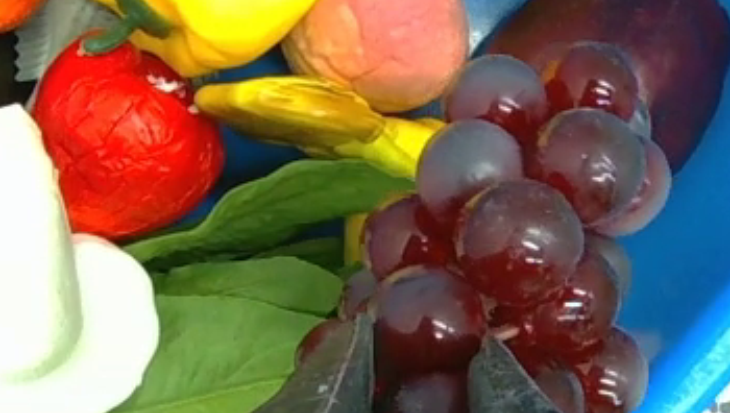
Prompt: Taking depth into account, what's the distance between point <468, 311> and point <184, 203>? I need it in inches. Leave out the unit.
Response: 5.7

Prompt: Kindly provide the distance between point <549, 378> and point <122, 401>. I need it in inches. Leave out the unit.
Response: 6.8

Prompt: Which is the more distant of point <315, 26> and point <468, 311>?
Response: point <315, 26>

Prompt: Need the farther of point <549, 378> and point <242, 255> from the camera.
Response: point <242, 255>

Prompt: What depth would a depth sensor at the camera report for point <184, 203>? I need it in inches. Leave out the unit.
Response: 10.5

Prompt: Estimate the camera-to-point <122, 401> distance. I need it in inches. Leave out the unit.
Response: 11.1

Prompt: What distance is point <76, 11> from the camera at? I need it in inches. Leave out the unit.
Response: 11.7

